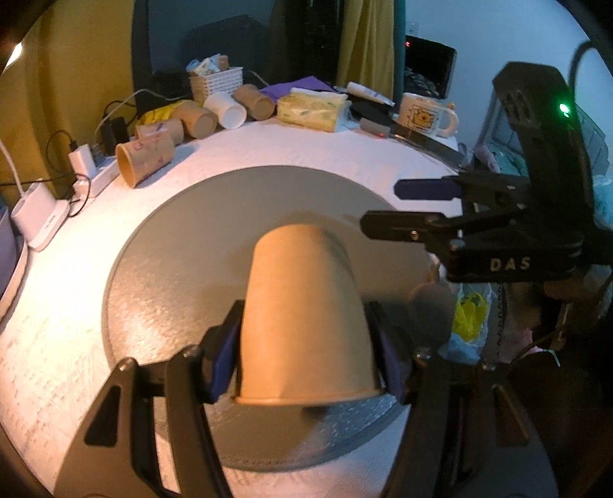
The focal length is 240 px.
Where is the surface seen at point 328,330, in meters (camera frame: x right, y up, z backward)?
(0.008, -0.029, -0.080)

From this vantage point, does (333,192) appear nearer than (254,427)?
No

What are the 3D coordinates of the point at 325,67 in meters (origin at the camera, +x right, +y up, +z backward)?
(0.098, 0.847, -0.861)

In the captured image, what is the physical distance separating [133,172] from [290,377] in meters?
0.33

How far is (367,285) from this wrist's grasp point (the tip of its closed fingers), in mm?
72

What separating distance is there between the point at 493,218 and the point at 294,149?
0.31m

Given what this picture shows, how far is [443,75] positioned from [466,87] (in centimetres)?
32.8

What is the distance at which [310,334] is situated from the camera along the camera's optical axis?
3.08 inches

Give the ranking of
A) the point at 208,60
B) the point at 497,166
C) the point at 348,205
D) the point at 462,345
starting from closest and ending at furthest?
the point at 348,205
the point at 462,345
the point at 208,60
the point at 497,166

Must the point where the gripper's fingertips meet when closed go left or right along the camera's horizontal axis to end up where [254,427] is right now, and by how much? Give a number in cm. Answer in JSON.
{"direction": "left", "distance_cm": 3.0}

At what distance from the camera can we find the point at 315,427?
11.2 centimetres

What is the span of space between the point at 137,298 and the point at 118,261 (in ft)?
0.20

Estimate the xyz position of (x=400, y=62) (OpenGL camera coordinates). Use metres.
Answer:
(0.462, 0.902, -0.803)

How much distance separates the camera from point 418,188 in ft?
0.58

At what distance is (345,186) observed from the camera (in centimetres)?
27.4

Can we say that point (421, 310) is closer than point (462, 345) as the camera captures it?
Yes

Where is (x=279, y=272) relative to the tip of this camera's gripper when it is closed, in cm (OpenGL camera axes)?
(-1.1, 2.4, 3.1)

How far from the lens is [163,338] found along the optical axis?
142 millimetres

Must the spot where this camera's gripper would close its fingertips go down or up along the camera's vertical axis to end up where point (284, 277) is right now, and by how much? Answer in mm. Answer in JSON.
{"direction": "up", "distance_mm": 23}

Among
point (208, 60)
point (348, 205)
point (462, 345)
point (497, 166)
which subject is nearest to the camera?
point (348, 205)

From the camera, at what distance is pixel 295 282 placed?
94 mm

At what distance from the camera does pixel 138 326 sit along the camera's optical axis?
0.14 meters

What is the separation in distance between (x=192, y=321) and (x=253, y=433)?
0.299 feet

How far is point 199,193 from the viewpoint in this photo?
257 millimetres

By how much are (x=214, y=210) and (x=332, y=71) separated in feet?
3.42

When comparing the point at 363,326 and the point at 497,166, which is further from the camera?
the point at 497,166

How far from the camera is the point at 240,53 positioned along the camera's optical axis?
604 mm
